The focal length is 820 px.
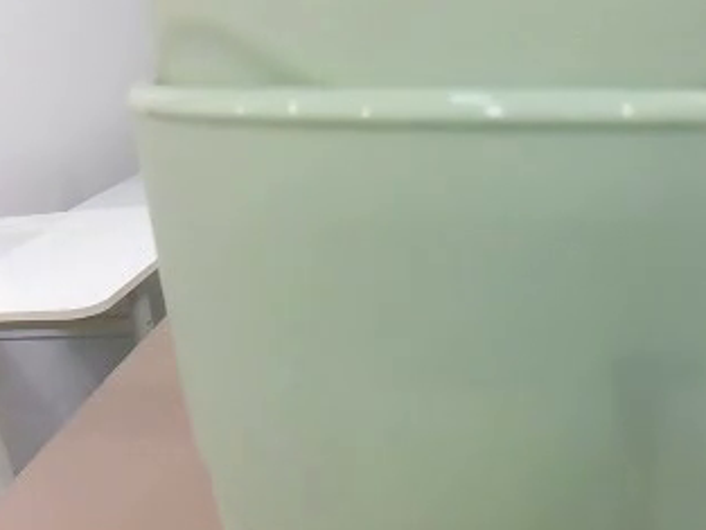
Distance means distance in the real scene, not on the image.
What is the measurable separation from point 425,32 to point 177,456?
2.138ft

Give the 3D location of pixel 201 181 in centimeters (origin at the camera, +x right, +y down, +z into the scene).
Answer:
(-1.3, -0.7, 6.9)

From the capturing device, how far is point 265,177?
65mm

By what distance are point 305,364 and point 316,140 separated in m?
0.020

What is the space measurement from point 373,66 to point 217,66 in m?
0.014

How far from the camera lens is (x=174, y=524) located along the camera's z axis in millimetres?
572

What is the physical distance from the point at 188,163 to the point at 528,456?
3.9 centimetres

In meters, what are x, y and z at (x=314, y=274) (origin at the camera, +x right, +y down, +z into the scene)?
(-0.003, 0.001, 0.066)

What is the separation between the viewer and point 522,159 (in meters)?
0.058

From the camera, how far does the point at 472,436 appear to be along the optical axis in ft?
0.222

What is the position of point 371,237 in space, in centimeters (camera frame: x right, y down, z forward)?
(0.1, -0.2, 6.3)

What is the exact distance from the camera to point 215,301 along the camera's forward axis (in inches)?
2.90

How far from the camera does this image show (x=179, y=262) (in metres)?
0.076

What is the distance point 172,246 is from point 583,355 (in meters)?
0.039

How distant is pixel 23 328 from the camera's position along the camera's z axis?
3.825 ft

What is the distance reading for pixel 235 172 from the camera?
0.217 ft

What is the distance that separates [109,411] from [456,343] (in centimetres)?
75.0

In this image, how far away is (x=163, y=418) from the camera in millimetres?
741
